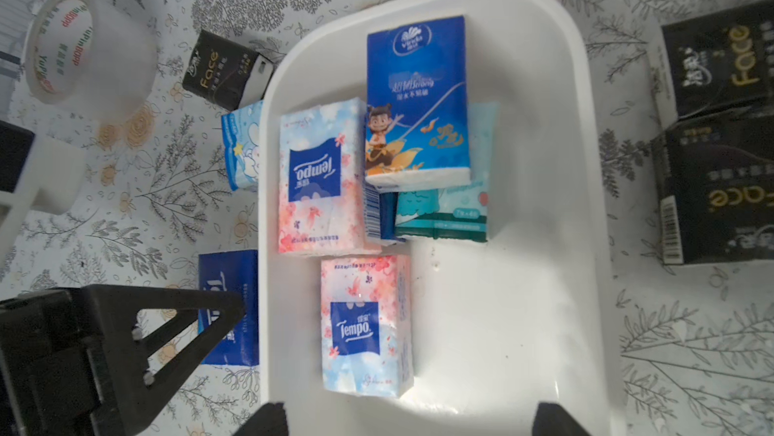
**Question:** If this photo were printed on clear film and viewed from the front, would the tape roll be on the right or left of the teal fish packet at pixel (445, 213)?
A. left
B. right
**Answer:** A

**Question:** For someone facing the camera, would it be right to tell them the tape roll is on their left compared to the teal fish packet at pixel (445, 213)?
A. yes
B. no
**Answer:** B

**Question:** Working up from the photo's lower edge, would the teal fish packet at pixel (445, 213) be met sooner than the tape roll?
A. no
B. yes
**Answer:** B

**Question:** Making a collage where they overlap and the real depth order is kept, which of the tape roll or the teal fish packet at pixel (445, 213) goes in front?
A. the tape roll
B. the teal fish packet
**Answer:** B

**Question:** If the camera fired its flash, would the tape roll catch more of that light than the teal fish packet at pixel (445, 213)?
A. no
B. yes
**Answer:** A

